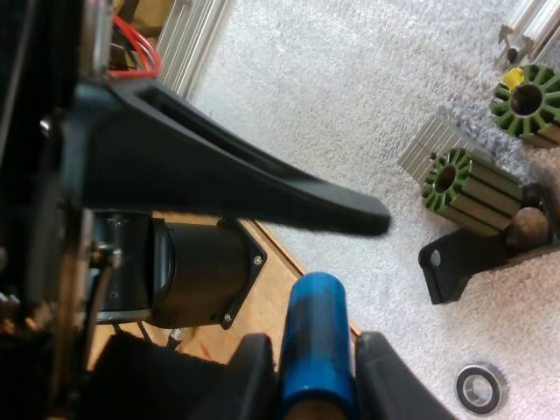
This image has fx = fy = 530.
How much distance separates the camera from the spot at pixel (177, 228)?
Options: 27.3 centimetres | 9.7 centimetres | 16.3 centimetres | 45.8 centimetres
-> 45.8 centimetres
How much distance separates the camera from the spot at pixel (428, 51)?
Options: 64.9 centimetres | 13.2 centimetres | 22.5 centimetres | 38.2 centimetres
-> 38.2 centimetres
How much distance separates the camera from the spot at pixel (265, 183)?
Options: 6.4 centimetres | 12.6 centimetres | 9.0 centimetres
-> 12.6 centimetres
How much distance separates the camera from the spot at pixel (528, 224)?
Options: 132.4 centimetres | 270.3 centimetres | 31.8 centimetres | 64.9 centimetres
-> 31.8 centimetres
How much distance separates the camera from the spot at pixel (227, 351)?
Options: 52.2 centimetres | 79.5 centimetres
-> 52.2 centimetres
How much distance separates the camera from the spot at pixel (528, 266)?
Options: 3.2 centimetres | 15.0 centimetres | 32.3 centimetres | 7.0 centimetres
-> 32.3 centimetres
